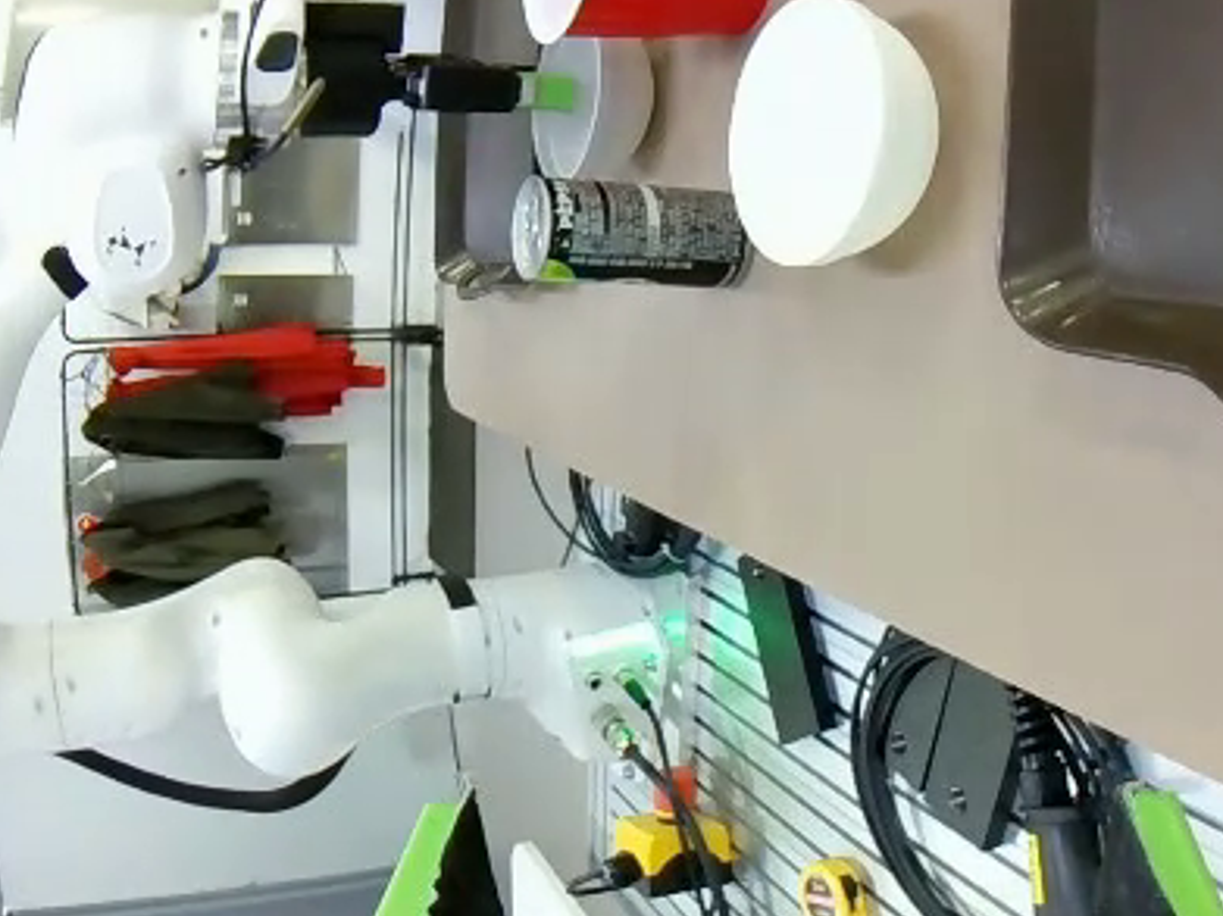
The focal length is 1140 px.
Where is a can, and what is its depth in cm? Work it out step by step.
Location: (573, 229)
Edges: (628, 279), (635, 185)
Size in the image = √((635 - 628)² + (279 - 185)²) = 94 px
Physical size ≈ 4.6 cm
Depth = focal length × physical size / size in the image = 1140 × 4.6 / 94 = 55.8 cm
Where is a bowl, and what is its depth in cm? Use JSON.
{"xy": [839, 104], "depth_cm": 41.6}
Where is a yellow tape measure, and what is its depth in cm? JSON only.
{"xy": [839, 908], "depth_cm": 77.6}
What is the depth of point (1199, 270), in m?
0.34
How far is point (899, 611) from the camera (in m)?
0.49
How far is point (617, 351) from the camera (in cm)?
72.8
